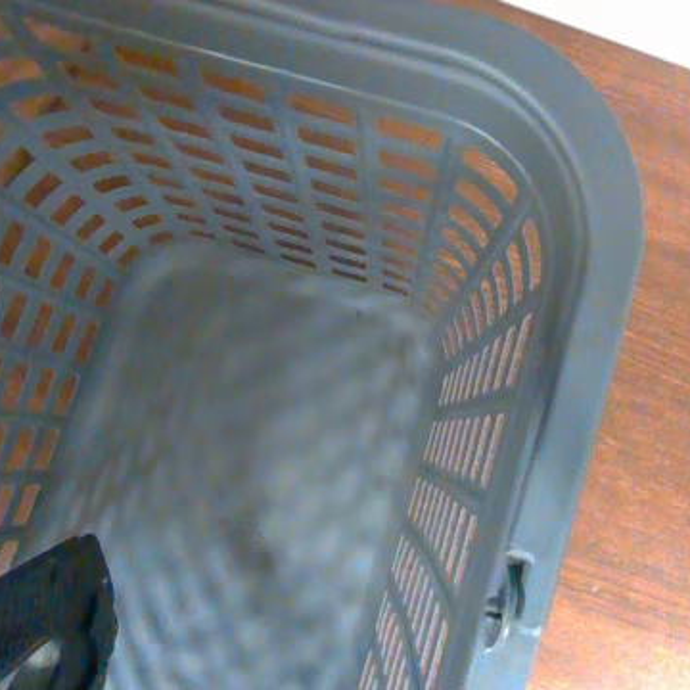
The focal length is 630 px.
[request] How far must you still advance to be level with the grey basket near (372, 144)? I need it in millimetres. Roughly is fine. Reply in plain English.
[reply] Roughly 182 mm ahead of the tips.
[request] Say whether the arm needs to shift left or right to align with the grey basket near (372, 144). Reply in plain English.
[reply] Should be left.
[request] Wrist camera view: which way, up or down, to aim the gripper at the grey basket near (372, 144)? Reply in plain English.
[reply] Move up in the image.
